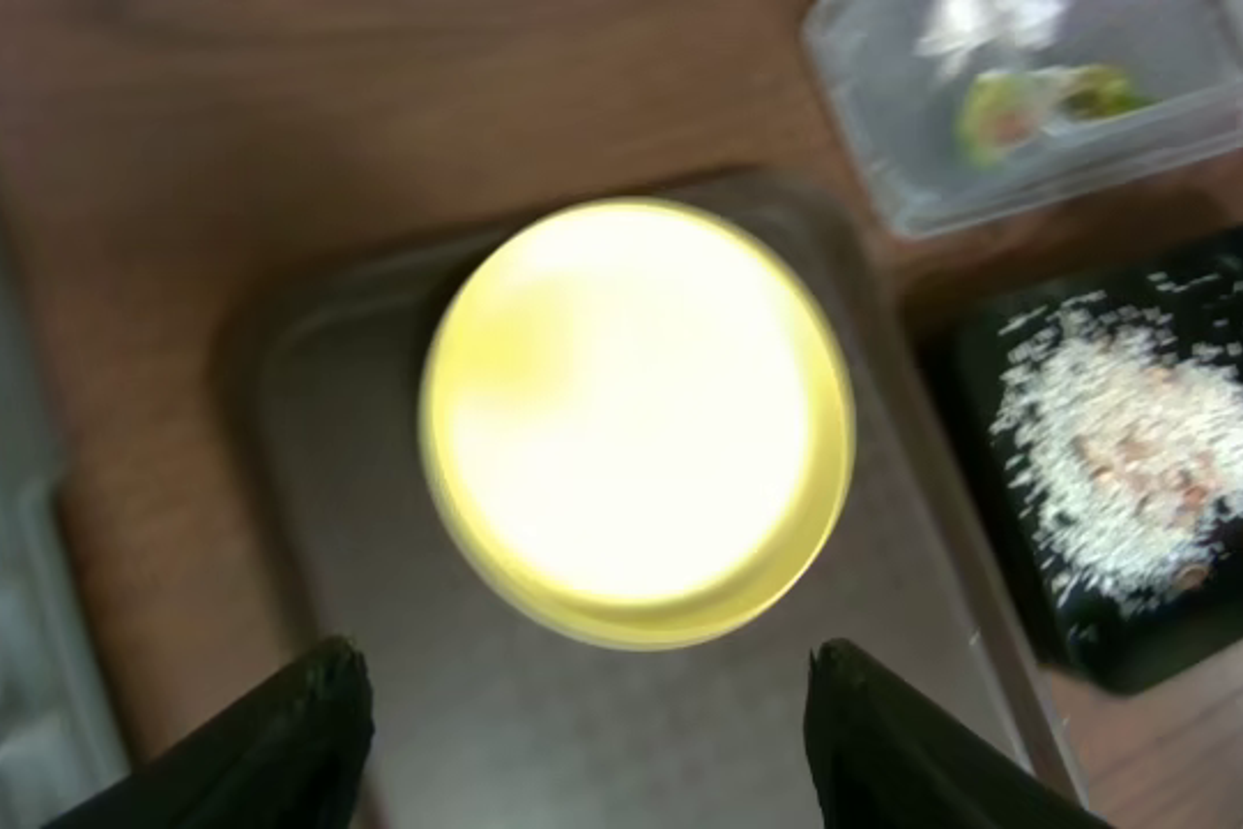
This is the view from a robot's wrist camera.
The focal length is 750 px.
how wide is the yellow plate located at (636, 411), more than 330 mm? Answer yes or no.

No.

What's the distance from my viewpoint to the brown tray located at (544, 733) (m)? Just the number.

0.298

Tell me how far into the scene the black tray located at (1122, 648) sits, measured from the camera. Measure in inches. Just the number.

14.1

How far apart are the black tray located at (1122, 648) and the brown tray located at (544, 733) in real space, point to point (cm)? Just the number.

28.2

